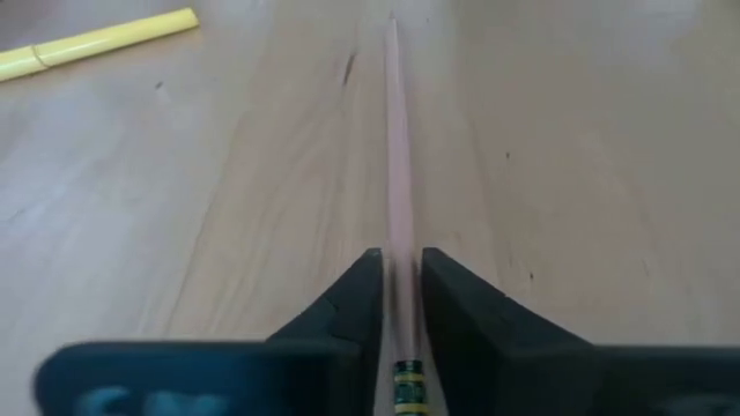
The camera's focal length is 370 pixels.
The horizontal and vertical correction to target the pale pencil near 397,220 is 0.3 centimeters left and 1.5 centimeters up.
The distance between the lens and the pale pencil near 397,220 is 10.5 centimeters.
